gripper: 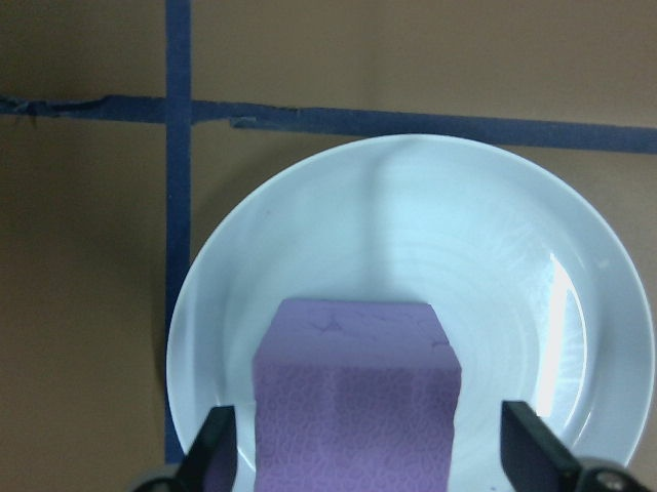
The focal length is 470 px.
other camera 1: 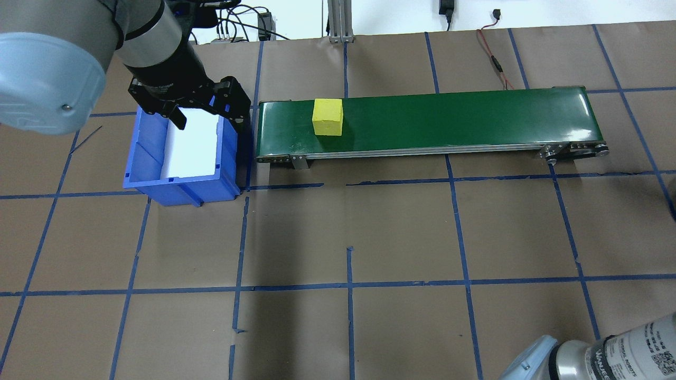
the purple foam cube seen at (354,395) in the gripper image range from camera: 14.5 centimetres.
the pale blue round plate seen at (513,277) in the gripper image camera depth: 19.3 centimetres.
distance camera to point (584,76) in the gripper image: 18.3 centimetres.
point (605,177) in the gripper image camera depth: 18.9 centimetres.
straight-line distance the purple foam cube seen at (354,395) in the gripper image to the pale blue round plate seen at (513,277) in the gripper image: 8.9 centimetres.
